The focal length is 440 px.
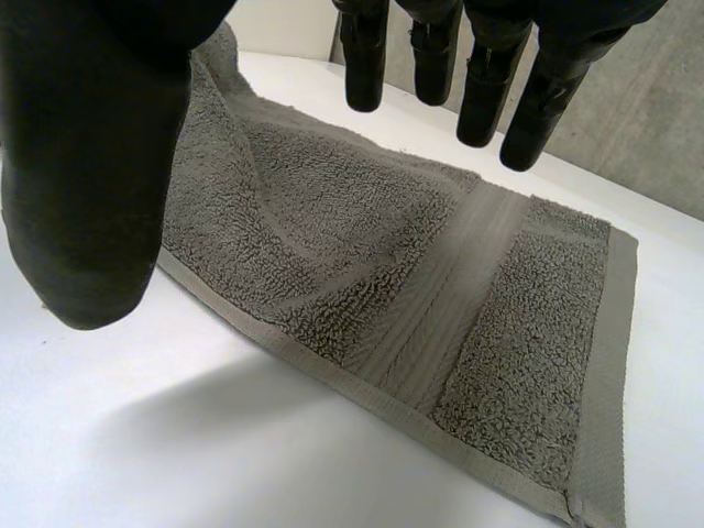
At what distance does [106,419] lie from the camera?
0.183 m

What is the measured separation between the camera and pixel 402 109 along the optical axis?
0.675 m

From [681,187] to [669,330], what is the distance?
0.295 metres

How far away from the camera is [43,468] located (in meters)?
0.163

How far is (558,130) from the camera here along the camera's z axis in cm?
62.0

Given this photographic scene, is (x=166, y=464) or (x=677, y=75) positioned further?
(x=677, y=75)

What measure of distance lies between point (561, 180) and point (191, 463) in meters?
0.540

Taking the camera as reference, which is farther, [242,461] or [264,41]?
[264,41]

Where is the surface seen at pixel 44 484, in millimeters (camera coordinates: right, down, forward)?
(-112, 83, 159)

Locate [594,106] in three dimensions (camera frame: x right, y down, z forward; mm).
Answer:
(333, -209, 581)

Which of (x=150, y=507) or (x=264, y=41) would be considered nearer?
(x=150, y=507)

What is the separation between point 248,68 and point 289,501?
64.6 cm

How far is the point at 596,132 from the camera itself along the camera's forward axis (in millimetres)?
586

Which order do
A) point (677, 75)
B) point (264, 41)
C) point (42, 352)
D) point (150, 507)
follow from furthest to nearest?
point (264, 41)
point (677, 75)
point (42, 352)
point (150, 507)

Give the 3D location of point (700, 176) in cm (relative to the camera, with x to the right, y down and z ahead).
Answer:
(42.3, -10.1, 51.6)

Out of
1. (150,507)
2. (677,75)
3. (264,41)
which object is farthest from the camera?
(264,41)

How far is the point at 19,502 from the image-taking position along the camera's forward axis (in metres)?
0.153

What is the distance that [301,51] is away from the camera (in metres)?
0.838

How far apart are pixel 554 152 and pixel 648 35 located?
0.170 m

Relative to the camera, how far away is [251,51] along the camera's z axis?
767mm

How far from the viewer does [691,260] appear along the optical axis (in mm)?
438

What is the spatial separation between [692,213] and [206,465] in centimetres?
61.1

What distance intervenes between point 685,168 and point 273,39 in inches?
26.55
